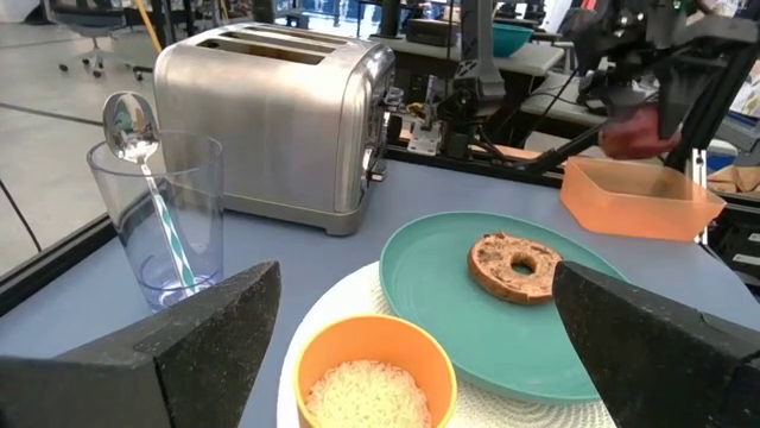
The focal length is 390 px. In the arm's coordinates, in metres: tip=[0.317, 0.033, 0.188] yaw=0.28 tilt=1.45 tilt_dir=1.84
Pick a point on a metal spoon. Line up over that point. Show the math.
Metal spoon: pixel (127, 121)
Going straight down, the gripper lands: below the image
Error right in the image: about -0.191 m
Error up in the image: about 0.183 m
Image right, in the arm's axes = (cos(yaw), sin(yaw)) = (cos(0.28), sin(0.28)) = (0.961, 0.276)
Image up, in the arm's axes = (-sin(yaw), cos(yaw)) = (-0.276, 0.961)
Move = error right * image right + error up * image up = -0.191 * (0.961, 0.276) + 0.183 * (-0.276, 0.961) = (-0.234, 0.123) m
Target = tip + move = (0.317, 0.033) + (-0.234, 0.123) = (0.083, 0.156) m
Length of the move = sqrt((-0.234)^2 + 0.123^2) = 0.264 m
Lined up already (within 0.02 m)? 0.264 >= 0.02, so no
